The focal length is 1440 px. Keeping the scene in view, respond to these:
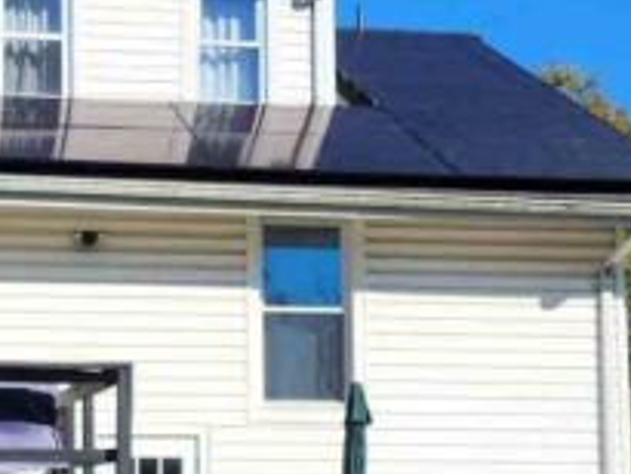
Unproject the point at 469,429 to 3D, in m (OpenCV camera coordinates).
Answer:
(1.25, 1.58, 12.01)

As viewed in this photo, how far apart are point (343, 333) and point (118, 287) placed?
1.90 m

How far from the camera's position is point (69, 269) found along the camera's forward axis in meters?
11.3

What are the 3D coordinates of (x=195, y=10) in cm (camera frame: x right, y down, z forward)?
(-112, -209, 1347)

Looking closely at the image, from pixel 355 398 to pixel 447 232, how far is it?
94.0 inches

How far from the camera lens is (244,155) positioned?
1167 cm

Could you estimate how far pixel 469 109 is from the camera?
45.9 feet

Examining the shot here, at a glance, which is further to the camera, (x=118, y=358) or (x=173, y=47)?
(x=173, y=47)

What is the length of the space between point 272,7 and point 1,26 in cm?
256

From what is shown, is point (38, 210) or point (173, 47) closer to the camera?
point (38, 210)

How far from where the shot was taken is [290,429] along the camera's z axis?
11603mm

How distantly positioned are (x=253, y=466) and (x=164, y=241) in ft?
6.36

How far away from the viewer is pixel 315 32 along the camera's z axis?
45.4ft

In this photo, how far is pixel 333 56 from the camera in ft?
46.7

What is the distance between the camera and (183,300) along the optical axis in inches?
453

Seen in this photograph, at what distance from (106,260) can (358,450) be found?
262cm

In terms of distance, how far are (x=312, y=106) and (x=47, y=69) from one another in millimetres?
2484

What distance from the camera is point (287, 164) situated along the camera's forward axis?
11.5 m

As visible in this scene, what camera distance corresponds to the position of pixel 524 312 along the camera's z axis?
12.3m

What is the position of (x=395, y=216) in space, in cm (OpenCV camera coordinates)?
(62, -15, 1161)
